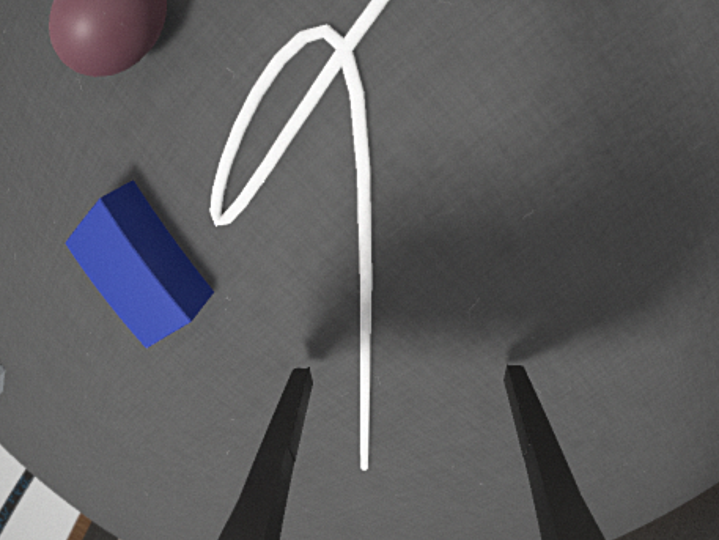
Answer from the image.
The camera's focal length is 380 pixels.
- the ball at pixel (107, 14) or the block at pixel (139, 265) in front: The ball.
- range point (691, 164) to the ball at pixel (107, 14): 19.3 centimetres.
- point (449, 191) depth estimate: 11.9 centimetres.
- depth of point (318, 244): 13.5 centimetres.
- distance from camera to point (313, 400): 17.7 centimetres.
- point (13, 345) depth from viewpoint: 21.8 centimetres.
